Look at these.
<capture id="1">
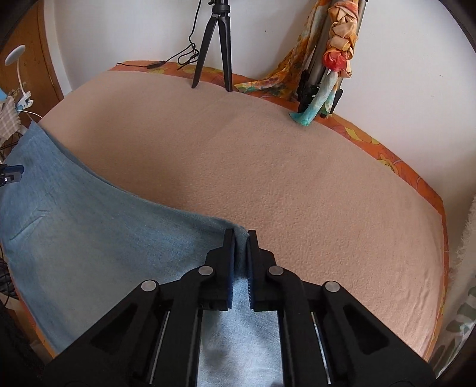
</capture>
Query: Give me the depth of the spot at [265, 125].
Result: Approximately 28.2 cm
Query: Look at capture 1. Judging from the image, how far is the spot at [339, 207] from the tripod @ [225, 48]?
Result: Approximately 32.9 cm
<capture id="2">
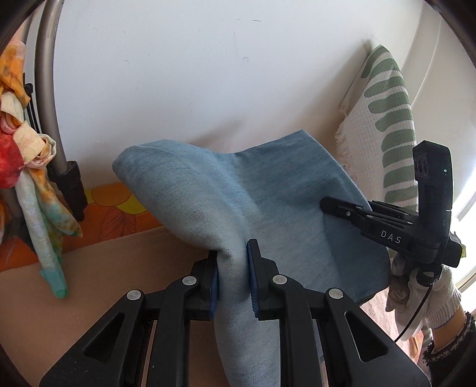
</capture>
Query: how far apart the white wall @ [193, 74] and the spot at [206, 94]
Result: Approximately 3.5 cm
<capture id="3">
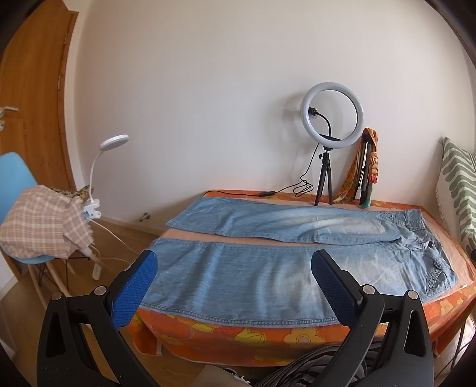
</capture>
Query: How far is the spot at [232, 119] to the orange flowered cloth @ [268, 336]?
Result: Approximately 79.3 cm
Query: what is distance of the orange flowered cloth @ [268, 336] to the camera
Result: Approximately 24.7 cm
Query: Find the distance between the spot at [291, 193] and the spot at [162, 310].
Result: Approximately 69.5 cm
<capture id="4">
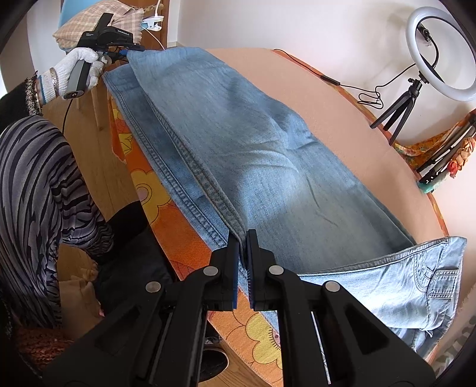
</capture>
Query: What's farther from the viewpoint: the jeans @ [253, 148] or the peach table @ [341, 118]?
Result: The peach table
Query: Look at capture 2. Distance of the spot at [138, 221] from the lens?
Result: Approximately 18.3 cm
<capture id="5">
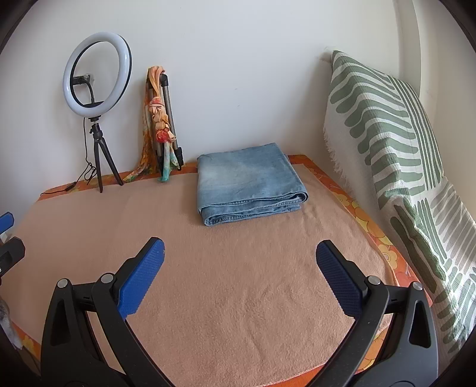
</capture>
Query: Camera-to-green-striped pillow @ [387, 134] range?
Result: Approximately 37.1 cm
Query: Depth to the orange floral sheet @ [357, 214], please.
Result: Approximately 38.5 cm
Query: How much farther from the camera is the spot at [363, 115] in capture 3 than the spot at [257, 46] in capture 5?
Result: 8.2 cm
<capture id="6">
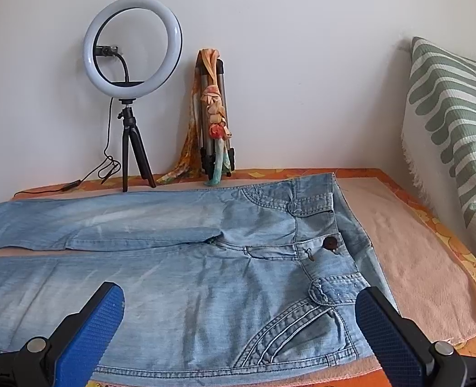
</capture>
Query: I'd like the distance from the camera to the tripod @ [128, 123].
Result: Approximately 63.0 cm
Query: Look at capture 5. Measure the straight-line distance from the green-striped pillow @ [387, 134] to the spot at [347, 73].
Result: Approximately 22.8 cm
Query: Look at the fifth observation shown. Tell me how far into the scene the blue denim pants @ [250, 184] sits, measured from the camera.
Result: Approximately 42.3 cm
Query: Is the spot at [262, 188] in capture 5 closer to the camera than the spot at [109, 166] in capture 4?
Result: Yes
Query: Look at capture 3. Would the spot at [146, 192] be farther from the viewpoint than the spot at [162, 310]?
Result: Yes
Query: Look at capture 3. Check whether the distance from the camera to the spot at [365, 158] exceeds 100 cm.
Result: No
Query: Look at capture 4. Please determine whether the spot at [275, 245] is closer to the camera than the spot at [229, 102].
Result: Yes
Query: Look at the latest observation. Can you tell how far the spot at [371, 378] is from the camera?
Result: Approximately 22.9 cm
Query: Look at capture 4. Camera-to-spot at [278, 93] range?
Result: Approximately 34.7 cm
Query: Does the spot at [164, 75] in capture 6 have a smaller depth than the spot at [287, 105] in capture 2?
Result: No
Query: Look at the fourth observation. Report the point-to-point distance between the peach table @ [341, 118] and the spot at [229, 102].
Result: Approximately 26.6 cm
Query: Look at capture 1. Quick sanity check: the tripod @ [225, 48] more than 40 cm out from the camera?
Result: No
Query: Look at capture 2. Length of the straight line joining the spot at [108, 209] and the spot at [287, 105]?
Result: Approximately 32.7 cm
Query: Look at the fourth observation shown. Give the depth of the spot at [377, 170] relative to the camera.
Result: Approximately 29.2 cm
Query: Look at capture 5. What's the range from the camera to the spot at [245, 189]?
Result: Approximately 41.3 cm
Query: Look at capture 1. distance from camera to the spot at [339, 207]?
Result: Approximately 21.7 cm
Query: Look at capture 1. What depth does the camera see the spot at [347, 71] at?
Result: Approximately 19.4 cm
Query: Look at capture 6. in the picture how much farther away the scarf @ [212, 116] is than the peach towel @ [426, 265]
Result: Approximately 23.5 cm
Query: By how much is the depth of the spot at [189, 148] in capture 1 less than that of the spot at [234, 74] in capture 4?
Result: 8.5 cm
